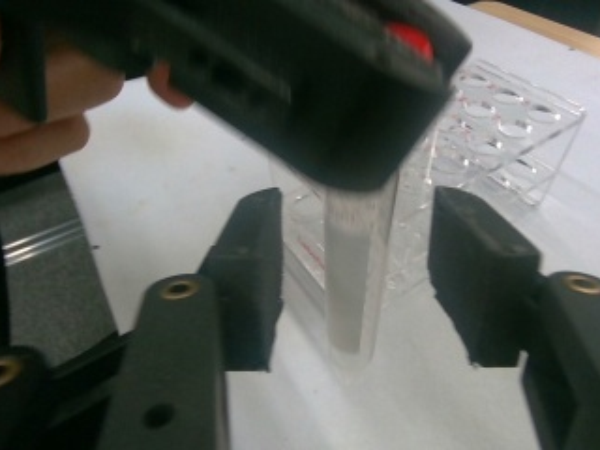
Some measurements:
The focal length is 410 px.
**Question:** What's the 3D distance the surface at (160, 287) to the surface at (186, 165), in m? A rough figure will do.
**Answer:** Somewhere around 0.25 metres.

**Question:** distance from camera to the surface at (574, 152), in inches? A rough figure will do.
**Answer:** I'd estimate 12 inches.

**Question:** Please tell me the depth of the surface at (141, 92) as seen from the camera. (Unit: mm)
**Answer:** Roughly 397 millimetres.

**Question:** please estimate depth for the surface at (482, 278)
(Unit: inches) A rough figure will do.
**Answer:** 3 inches from the camera.

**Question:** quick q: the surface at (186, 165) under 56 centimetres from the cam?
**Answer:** yes

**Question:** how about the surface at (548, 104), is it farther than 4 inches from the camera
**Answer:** yes

